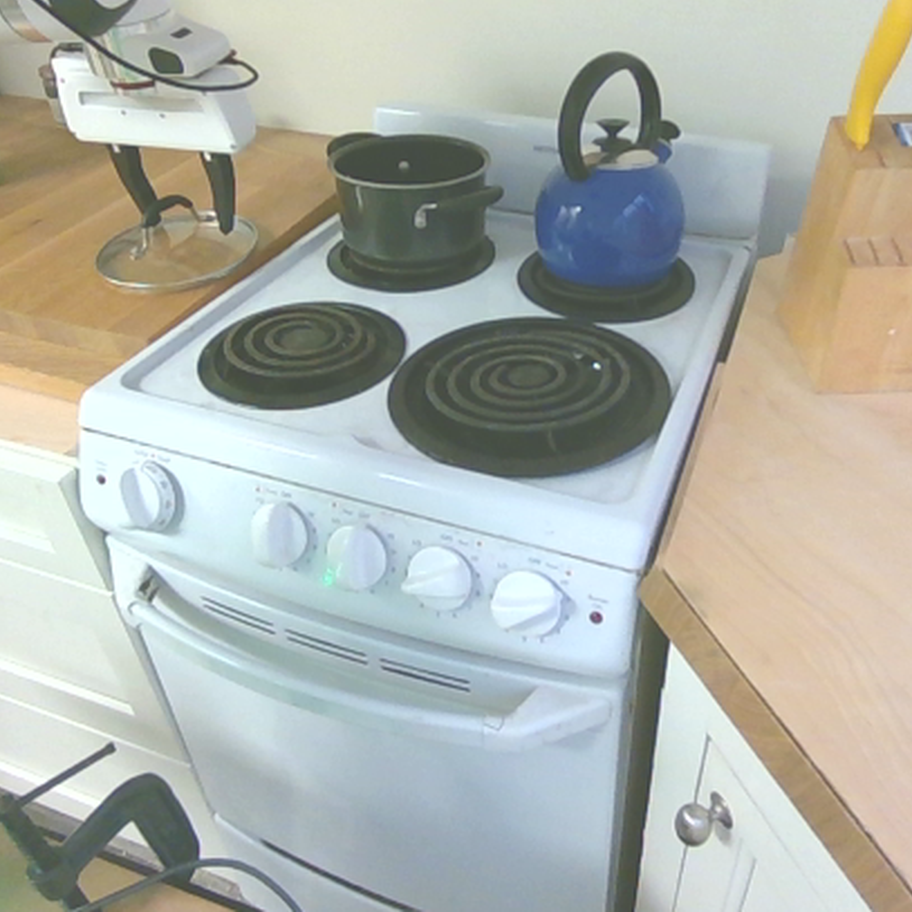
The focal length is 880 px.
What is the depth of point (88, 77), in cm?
83.5
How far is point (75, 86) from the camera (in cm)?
84.7
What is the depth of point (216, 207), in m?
0.894
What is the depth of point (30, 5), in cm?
66.8
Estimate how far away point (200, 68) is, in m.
0.784
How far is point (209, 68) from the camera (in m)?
0.796
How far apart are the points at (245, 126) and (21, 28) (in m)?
0.198
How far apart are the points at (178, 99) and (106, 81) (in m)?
0.075
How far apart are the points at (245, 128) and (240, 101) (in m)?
0.024
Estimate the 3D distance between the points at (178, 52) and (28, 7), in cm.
12.9
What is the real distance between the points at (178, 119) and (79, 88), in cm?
10.9
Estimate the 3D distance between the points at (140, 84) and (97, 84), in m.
0.058
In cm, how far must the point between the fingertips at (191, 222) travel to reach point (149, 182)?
5.8
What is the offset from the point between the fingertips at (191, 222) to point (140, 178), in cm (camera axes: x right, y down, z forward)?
-4.3, -4.1, -2.7
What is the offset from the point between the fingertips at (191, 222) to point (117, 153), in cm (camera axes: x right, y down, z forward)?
-5.9, -6.3, -4.2
